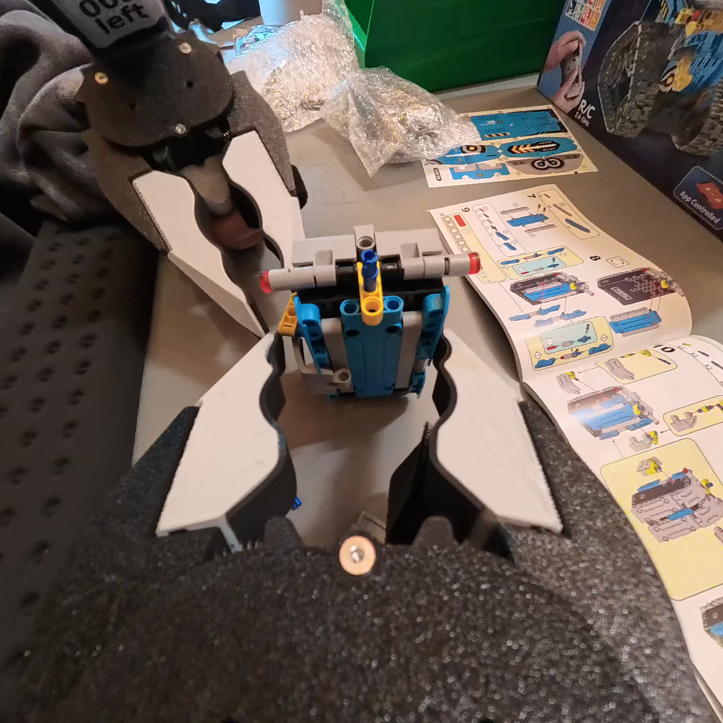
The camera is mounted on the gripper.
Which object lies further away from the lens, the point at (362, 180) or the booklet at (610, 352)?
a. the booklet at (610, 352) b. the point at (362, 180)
b. the point at (362, 180)
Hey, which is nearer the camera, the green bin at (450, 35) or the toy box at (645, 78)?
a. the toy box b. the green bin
a. the toy box
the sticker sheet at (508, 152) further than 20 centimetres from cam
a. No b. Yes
b. Yes
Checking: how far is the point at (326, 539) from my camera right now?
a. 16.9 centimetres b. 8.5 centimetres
a. 16.9 centimetres
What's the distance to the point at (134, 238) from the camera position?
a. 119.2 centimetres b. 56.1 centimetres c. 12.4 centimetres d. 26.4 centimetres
d. 26.4 centimetres
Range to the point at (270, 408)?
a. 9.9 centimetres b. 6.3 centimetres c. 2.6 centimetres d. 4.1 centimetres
a. 9.9 centimetres
